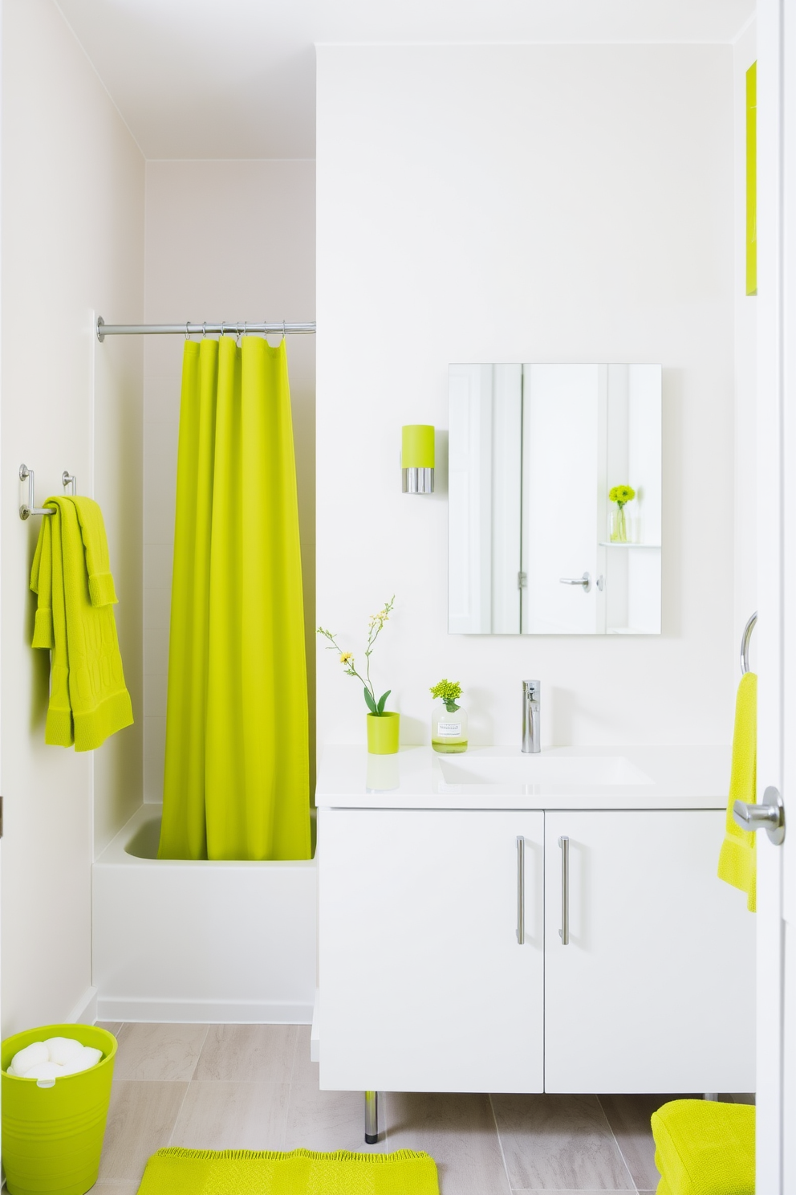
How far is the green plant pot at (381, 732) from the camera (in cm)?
212.9
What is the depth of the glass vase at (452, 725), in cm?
215.2
